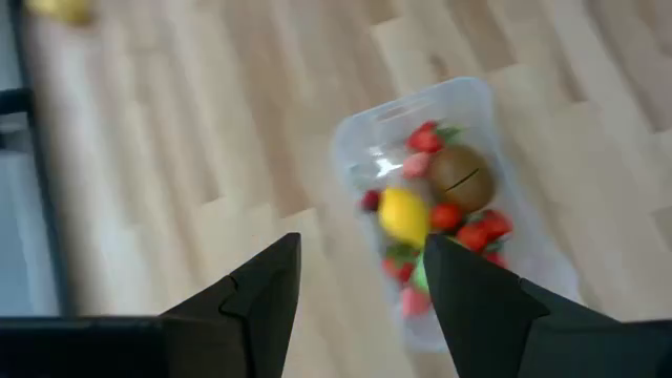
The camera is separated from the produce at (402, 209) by 31.0 cm.
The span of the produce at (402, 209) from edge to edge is 4.8 cm.
